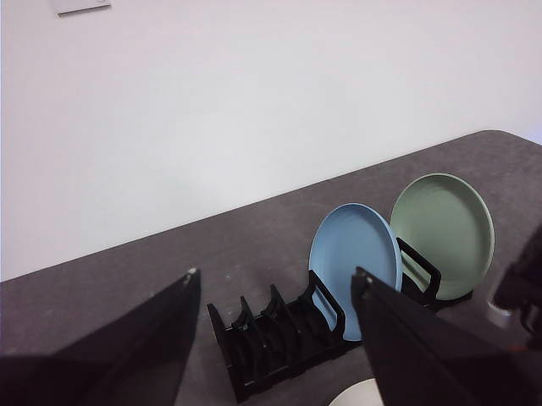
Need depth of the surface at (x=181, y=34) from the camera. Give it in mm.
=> 706 mm
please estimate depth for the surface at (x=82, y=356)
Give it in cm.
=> 7.7 cm
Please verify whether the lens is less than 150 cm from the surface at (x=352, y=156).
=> yes
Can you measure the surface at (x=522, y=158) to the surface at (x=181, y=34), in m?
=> 0.857 m
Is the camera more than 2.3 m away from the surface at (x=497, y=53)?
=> no
